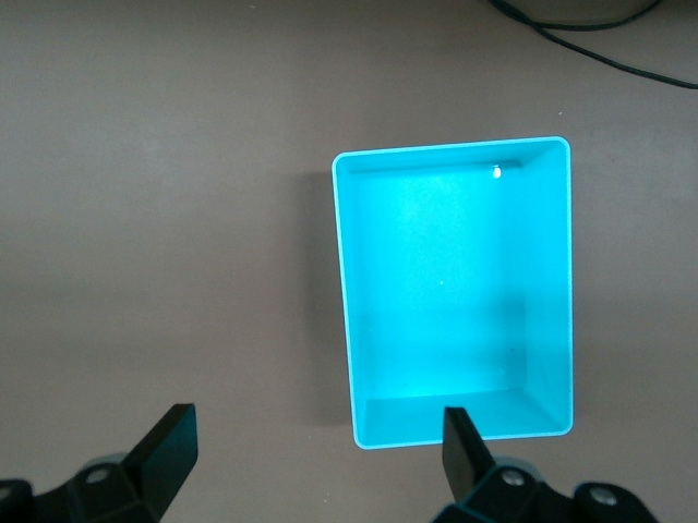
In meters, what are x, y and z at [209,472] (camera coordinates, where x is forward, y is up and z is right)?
(0.567, -0.283, -0.192)

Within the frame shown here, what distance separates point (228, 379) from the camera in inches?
21.72

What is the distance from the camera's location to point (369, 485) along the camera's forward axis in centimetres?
56.7

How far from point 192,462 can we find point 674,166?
61.3cm

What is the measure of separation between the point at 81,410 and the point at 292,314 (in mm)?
315

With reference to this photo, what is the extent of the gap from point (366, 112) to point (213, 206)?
222mm

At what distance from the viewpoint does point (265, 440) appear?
1.840ft

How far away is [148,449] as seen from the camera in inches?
4.66

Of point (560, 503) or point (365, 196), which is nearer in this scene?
point (560, 503)

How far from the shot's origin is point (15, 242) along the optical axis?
53.3cm

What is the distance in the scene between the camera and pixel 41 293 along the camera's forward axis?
0.54 m

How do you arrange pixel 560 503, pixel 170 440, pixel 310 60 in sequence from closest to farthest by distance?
pixel 560 503, pixel 170 440, pixel 310 60

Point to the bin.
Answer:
(349, 313)

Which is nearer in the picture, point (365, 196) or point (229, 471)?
point (365, 196)

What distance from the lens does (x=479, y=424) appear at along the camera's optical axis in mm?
481

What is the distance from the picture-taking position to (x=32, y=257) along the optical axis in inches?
21.07

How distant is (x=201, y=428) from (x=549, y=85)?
0.62 metres

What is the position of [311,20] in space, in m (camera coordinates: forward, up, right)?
(0.499, 0.290, -0.048)
